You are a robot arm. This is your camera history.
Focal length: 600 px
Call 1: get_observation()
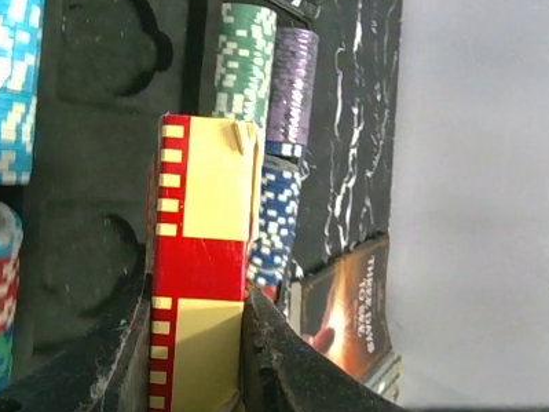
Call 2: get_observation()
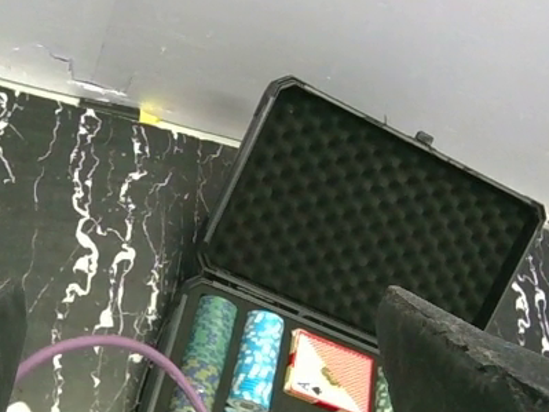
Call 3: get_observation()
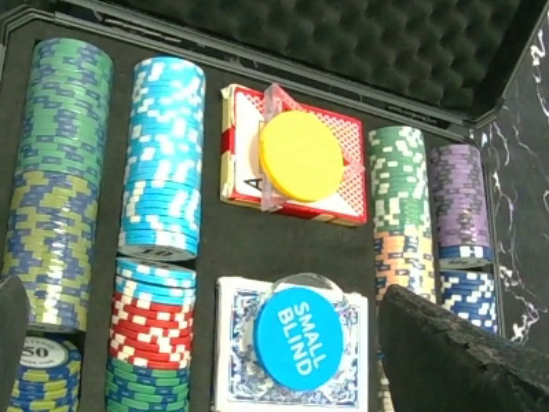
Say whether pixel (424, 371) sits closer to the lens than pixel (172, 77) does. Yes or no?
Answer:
Yes.
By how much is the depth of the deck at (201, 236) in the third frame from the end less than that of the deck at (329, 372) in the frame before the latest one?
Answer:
46.9cm.
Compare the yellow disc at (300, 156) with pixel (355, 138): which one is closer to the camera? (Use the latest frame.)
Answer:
The yellow disc at (300, 156).
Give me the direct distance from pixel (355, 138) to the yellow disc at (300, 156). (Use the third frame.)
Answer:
6.0cm.
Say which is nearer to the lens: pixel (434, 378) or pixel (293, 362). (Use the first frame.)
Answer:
Pixel (293, 362).
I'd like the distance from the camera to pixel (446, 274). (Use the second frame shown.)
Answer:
68.0cm.
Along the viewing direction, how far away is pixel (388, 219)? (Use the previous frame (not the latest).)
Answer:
65.5cm.
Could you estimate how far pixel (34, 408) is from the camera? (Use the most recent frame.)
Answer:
22.7cm.
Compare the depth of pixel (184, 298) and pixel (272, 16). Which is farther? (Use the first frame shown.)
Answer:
Pixel (272, 16).
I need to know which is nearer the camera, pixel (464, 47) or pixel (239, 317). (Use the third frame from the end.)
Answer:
Pixel (239, 317).
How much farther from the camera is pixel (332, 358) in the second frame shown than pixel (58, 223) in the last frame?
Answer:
35.6cm.
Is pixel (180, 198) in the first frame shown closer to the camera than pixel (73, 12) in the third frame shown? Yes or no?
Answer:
Yes.
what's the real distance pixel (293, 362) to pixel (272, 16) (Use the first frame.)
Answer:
26.2cm.
